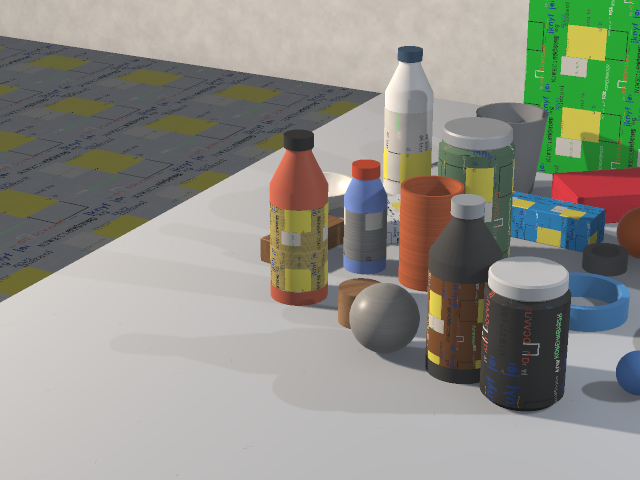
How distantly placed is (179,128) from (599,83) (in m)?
2.413

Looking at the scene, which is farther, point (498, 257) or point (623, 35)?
point (623, 35)

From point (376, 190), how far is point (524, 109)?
35.1 centimetres

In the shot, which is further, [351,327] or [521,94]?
[521,94]

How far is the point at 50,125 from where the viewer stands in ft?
13.480

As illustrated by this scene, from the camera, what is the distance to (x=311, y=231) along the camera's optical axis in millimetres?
1458

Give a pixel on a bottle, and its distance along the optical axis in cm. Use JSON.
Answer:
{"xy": [299, 224], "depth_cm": 145.2}

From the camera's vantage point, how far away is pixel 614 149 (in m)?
1.811

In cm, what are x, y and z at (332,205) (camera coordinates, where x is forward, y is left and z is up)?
(172.0, -1.5, 4.1)

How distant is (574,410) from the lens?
128.3 centimetres

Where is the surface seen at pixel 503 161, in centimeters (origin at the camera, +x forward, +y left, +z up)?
(152.9, -19.2, 8.2)

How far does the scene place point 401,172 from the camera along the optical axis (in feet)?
5.816

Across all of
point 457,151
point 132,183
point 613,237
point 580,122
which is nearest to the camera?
point 457,151

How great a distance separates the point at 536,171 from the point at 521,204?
0.501 feet

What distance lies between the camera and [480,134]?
5.003 feet

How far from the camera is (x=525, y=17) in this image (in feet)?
13.502

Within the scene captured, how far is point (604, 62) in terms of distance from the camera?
1779 mm

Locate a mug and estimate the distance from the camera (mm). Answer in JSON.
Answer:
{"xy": [422, 224], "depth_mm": 1493}

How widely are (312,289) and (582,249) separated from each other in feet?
1.082
